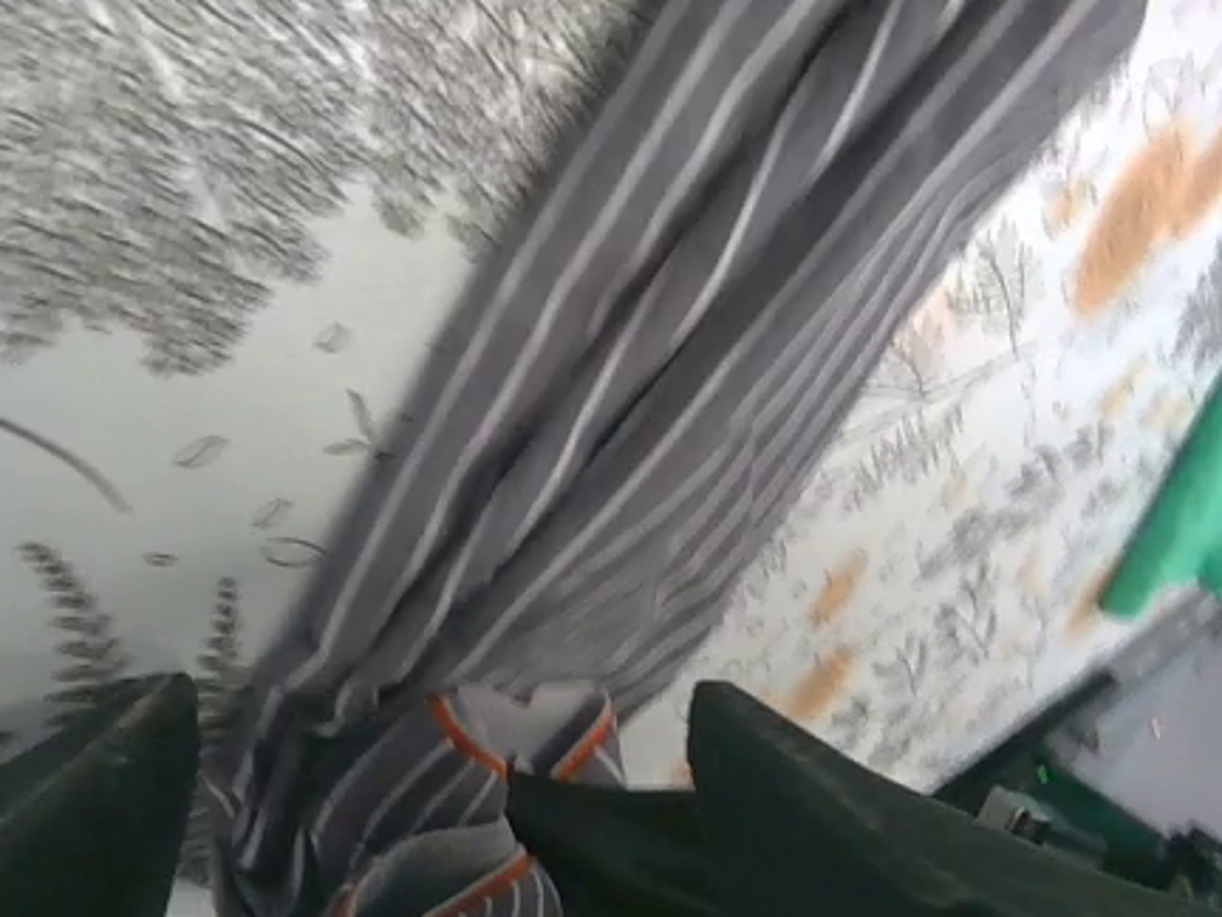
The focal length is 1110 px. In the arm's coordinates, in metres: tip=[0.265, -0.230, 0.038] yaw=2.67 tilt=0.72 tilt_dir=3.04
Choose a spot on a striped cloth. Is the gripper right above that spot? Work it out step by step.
Striped cloth: pixel (869, 46)
Spot straight below the gripper: (352, 627)
Error right in the image: about 0.082 m
Error up in the image: about 0.071 m
Image right, in the arm's axes = (cos(yaw), sin(yaw)) = (cos(2.67), sin(2.67)) = (-0.891, 0.454)
Image up, in the arm's axes = (-sin(yaw), cos(yaw)) = (-0.454, -0.891)
Move = error right * image right + error up * image up = 0.082 * (-0.891, 0.454) + 0.071 * (-0.454, -0.891) = (-0.105, -0.026) m
New position = tip + move = (0.265, -0.230) + (-0.105, -0.026) = (0.160, -0.256) m
Distance to move = sqrt((-0.105)^2 + (-0.026)^2) = 0.108 m
Lined up (within 0.02 m)? 0.108 >= 0.02, so no
